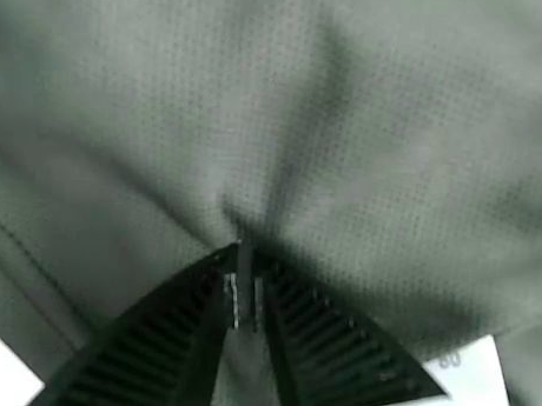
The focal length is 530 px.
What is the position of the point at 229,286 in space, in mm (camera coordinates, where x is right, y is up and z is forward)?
(-11, -21, 137)

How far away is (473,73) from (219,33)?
62 millimetres

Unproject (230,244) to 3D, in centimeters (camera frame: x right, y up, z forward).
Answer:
(-1.1, -1.1, 14.5)

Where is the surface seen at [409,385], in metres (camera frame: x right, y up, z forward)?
(0.027, -0.035, 0.106)

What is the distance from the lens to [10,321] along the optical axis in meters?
0.146

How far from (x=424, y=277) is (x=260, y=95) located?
0.215ft

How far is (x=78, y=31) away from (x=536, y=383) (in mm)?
154

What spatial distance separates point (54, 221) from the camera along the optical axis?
14.6cm

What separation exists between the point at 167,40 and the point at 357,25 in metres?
0.045

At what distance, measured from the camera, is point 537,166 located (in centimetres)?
14.2

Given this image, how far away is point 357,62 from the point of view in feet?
0.417

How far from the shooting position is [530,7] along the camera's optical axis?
0.131m

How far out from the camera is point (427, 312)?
0.491 feet

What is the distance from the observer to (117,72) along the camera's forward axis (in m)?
0.126

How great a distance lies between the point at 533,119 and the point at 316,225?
62mm

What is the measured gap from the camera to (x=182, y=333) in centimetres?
11.9

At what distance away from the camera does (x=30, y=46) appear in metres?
0.127

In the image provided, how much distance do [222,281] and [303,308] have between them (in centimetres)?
2.2
